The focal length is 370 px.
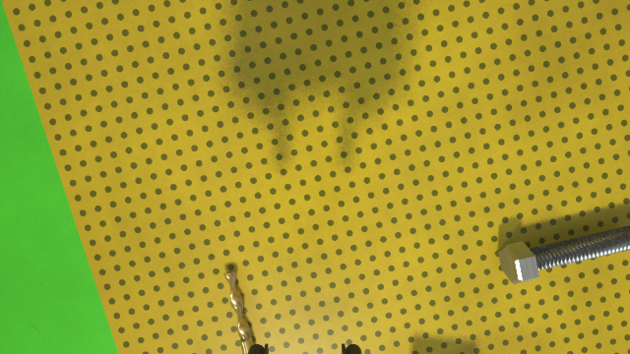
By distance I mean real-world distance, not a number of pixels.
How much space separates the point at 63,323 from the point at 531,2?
0.302m

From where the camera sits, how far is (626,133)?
20.0 cm

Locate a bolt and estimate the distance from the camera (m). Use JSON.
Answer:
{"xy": [560, 253], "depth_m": 0.189}

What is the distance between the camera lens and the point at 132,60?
0.192 m

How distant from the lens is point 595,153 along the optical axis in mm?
200

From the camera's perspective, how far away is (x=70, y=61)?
19.2 centimetres

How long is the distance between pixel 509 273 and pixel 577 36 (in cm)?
13.0

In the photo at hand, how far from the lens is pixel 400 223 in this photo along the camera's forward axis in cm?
20.0

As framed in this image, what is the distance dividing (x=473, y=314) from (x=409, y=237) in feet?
0.185

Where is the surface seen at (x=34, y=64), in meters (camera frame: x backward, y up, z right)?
(-0.191, 0.058, -0.145)

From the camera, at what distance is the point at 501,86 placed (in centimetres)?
19.7

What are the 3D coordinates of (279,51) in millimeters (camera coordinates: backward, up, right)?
(-193, 65, -19)

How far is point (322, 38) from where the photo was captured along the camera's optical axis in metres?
0.193

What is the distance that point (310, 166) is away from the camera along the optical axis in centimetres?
19.7

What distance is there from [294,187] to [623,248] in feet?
0.560
